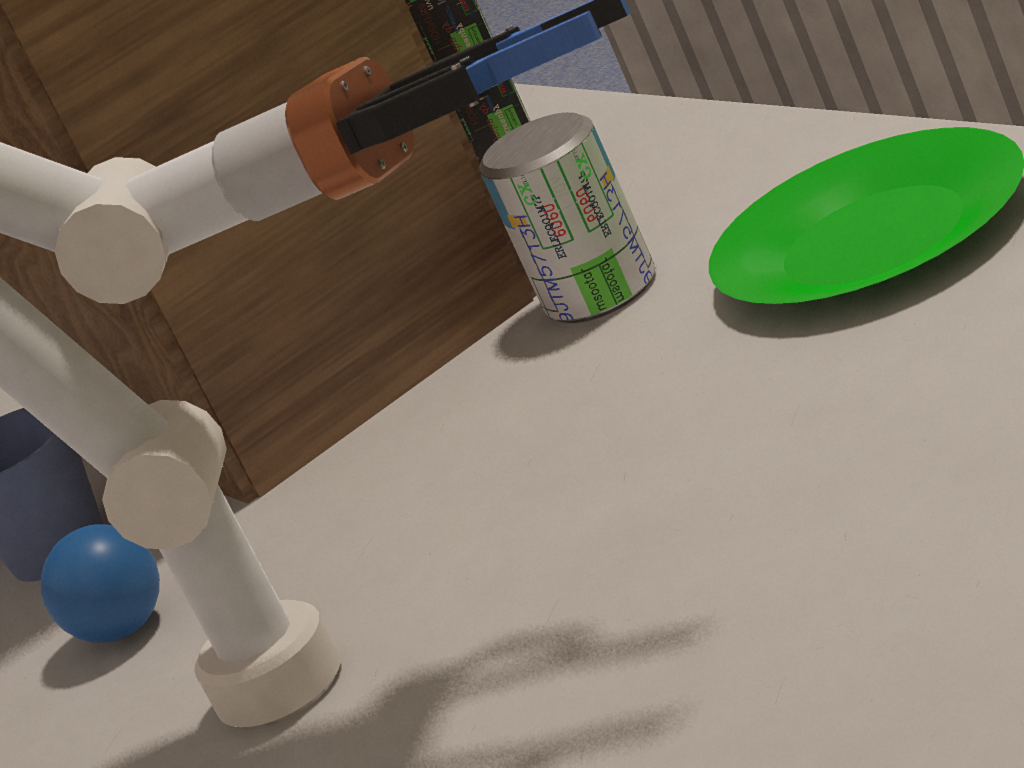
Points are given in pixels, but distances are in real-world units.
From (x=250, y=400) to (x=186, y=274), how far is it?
0.290 ft

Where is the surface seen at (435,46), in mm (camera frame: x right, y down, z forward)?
(-51, -224, 1913)

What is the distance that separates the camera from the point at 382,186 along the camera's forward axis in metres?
1.739

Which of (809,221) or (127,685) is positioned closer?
(127,685)

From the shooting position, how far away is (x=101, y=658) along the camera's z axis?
5.334ft

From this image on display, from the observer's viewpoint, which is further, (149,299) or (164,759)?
(149,299)

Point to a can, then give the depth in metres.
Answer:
(567, 217), 1.716 metres

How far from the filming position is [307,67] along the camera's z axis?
169.8cm

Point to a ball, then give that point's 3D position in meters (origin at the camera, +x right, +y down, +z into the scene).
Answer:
(99, 584), at (-0.229, 0.111, 1.597)

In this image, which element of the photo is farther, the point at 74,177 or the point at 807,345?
the point at 807,345

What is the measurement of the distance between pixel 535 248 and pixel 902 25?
0.546 m

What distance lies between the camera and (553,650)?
4.692 ft

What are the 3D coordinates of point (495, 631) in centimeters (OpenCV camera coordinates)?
(-0.8, 12.6, 147.0)

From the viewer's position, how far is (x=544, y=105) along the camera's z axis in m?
2.110

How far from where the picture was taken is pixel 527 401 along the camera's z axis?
168.9 cm

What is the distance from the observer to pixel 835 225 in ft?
5.628

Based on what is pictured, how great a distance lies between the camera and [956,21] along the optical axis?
2.110 metres

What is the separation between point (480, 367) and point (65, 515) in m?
0.266

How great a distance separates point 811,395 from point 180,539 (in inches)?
13.92
